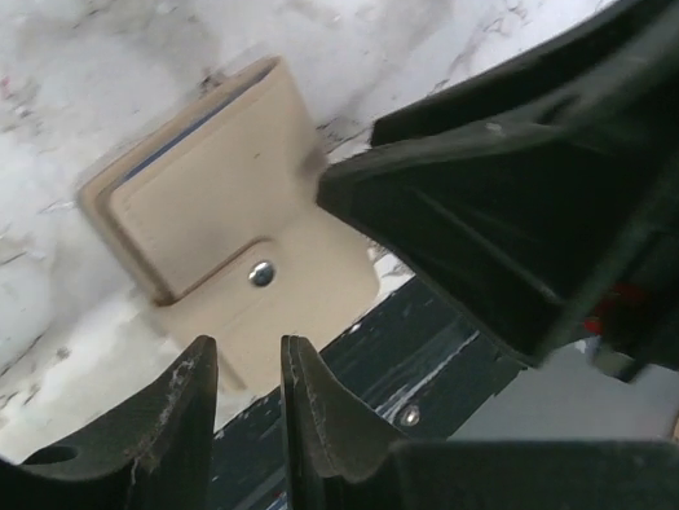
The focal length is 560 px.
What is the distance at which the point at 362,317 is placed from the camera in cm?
26.4

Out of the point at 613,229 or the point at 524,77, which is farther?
the point at 524,77

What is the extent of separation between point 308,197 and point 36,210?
0.09 m

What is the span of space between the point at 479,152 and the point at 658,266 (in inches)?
1.81

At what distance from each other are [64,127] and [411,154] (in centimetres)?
9.7

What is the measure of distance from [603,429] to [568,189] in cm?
46.7

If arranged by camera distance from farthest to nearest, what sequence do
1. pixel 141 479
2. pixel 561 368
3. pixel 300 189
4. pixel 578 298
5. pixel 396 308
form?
pixel 561 368
pixel 396 308
pixel 300 189
pixel 578 298
pixel 141 479

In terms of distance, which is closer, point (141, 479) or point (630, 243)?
point (141, 479)

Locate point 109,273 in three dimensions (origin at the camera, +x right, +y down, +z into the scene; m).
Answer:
(-0.074, 0.006, 0.173)

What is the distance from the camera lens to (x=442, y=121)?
177mm

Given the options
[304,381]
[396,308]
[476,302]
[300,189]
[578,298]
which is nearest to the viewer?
[304,381]

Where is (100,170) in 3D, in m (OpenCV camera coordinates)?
(-0.072, -0.026, 0.163)

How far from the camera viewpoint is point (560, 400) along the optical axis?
43.7 centimetres

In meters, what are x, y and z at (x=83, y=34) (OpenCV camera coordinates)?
(-0.071, -0.061, 0.150)

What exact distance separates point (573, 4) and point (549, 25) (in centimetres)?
2.2

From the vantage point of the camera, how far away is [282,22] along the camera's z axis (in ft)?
0.63

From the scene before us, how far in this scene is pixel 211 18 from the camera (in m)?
0.17

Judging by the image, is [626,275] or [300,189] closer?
[626,275]

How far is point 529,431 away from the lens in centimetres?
41.7

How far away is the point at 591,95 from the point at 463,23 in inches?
6.11

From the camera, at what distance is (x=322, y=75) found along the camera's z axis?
20.8cm

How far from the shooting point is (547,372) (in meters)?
0.41

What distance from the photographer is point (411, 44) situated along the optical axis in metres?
0.23
